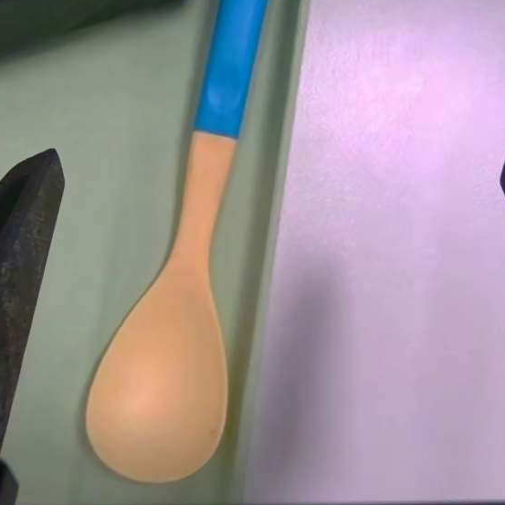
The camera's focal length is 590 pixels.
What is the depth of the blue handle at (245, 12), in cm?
19.7
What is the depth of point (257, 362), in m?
0.189
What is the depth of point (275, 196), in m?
0.194
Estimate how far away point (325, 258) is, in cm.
19.5
